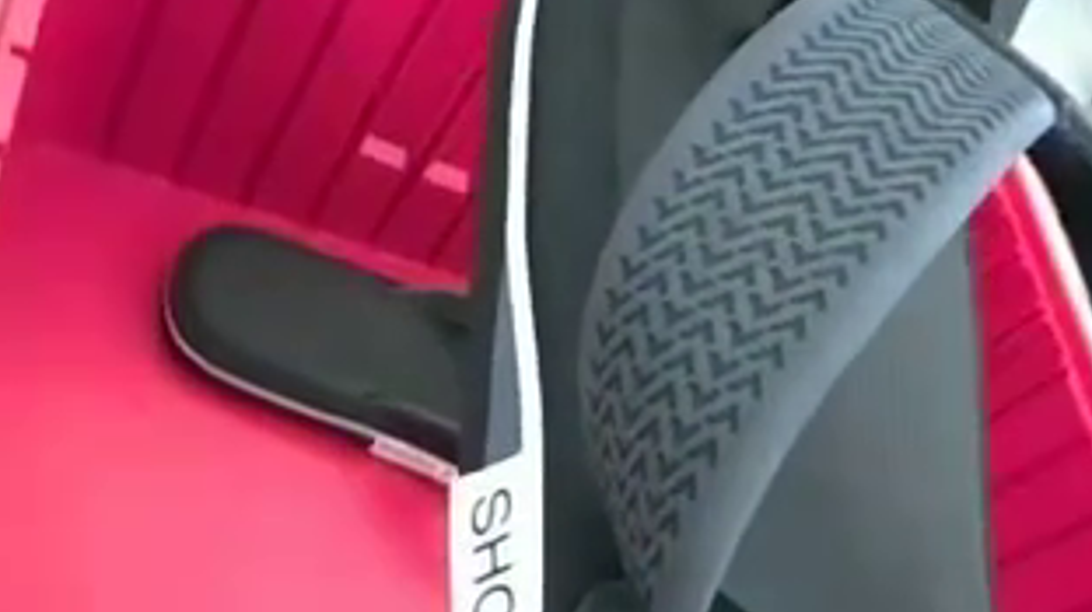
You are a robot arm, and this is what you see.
the chevron-patterned strap at column 859, row 127 length estimate - 6.2 centimeters.
